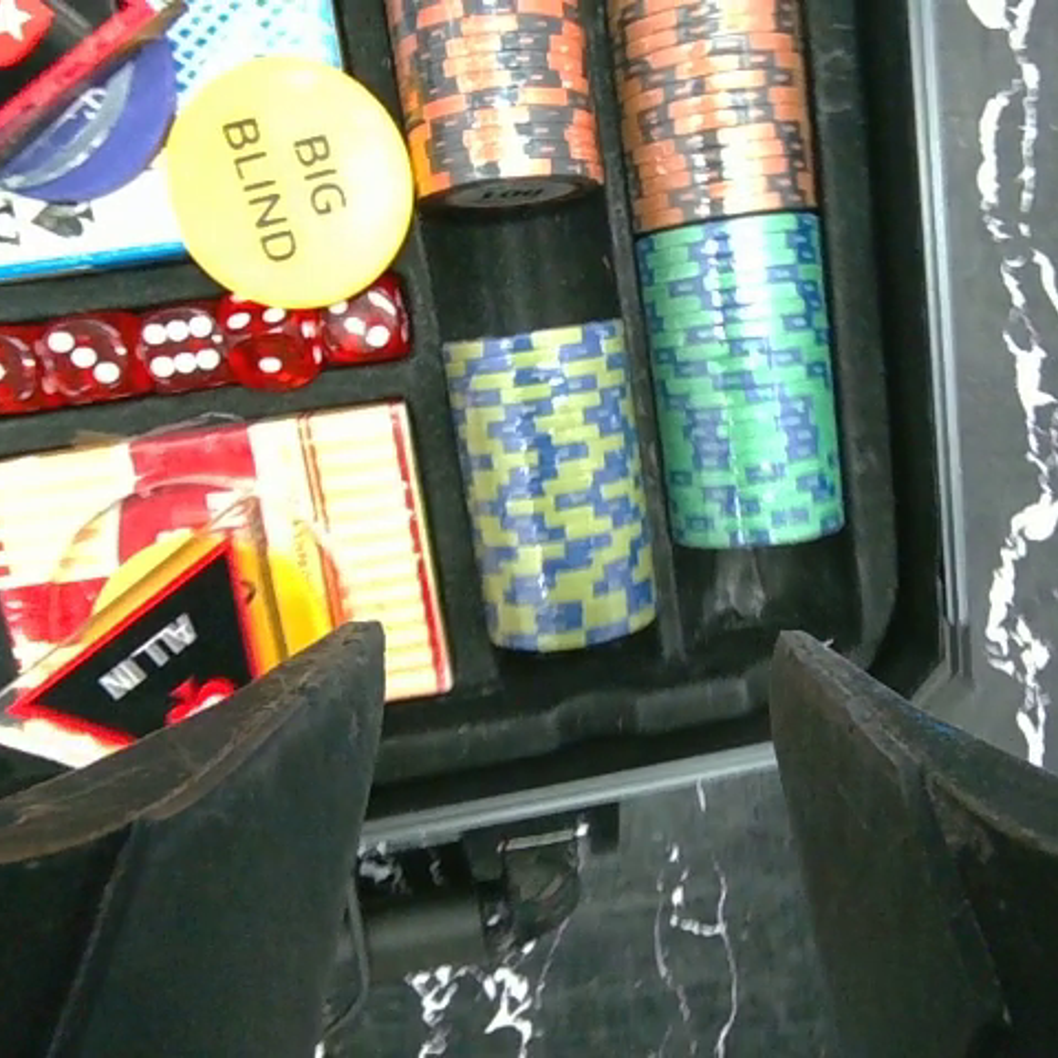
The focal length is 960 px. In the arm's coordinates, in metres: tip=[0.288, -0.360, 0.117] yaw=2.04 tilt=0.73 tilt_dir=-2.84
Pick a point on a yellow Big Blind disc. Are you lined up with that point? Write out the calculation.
Yellow Big Blind disc: pixel (289, 155)
Spot straight below the gripper: (537, 583)
Error right in the image ≈ -0.049 m
Error up in the image ≈ 0.087 m
Image right, in the arm's axes = (cos(yaw), sin(yaw)) = (cos(2.04), sin(2.04)) = (-0.452, 0.892)
Image up, in the arm's axes = (-sin(yaw), cos(yaw)) = (-0.892, -0.452)
Move = error right · image right + error up · image up = -0.049 · (-0.452, 0.892) + 0.087 · (-0.892, -0.452) = (-0.055, -0.083) m
Goal = tip + move = (0.288, -0.360) + (-0.055, -0.083) = (0.233, -0.443) m
Distance to move = √((-0.055)² + (-0.083)²) = 0.100 m
Lined up (within 0.02 m)? 0.100 ≥ 0.02, so no
